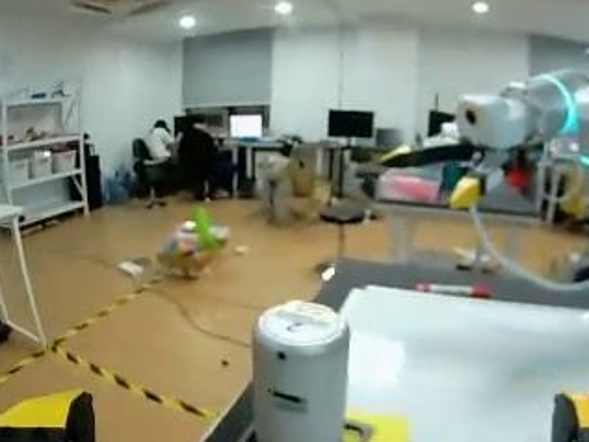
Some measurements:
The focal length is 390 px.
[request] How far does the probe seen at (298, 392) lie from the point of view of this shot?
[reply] 0.17 meters
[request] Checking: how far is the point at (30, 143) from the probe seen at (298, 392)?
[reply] 4.60 meters
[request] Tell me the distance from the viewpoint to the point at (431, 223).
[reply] 3.78 meters
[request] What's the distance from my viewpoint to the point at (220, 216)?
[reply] 4.35 meters
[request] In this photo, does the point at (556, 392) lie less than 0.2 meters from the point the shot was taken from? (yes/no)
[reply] no
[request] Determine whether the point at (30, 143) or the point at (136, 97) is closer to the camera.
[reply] the point at (30, 143)
